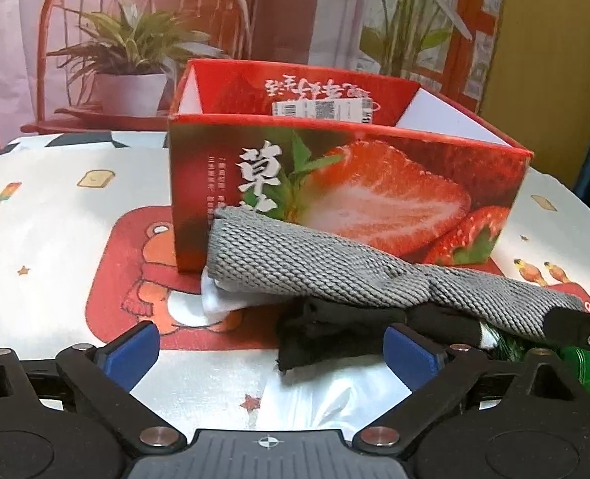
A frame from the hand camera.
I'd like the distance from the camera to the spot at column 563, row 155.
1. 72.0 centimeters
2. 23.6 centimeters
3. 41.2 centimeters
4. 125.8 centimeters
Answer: 1.
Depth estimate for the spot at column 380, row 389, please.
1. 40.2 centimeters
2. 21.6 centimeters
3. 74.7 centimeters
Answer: 2.
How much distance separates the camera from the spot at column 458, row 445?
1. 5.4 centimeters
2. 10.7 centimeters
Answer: 1.
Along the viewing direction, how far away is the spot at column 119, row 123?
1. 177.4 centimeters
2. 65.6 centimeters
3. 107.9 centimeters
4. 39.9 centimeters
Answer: 2.
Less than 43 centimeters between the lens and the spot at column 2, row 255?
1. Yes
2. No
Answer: 1.
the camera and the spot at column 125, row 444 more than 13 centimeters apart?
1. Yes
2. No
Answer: 2.
